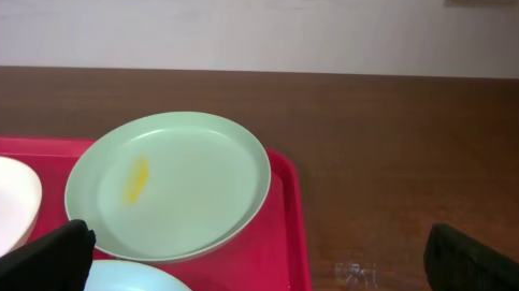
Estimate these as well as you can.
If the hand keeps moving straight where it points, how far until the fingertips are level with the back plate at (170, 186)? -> It's 0.209 m.
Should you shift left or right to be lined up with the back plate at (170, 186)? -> Confirmed: left.
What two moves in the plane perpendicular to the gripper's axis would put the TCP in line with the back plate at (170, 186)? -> The gripper should go 0.087 m to the left and 0.138 m down.
